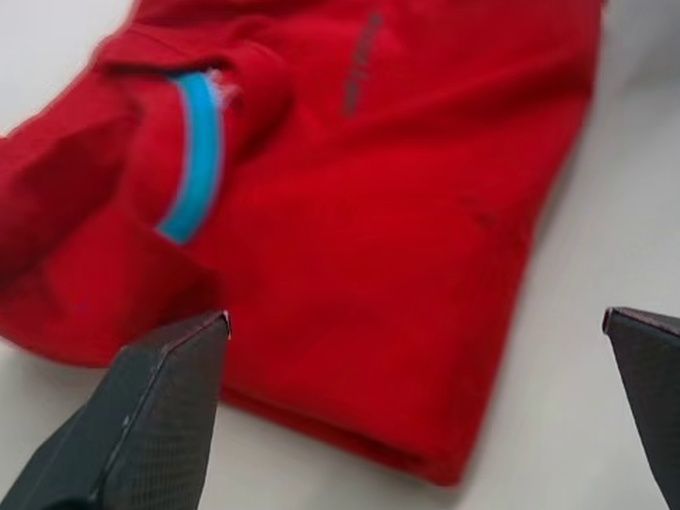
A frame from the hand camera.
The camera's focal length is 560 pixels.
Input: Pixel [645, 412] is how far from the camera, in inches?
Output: About 3.4 in.
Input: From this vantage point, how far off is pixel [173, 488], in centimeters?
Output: 7.1 cm or so.
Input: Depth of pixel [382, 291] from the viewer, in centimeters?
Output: It's roughly 16.2 cm from the lens.
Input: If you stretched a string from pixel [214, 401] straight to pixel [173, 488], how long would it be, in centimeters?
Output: Straight line: 2.1 cm.
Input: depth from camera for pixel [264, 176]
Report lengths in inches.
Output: It's about 8.5 in away.
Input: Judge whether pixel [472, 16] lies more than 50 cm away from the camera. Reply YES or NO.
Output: NO
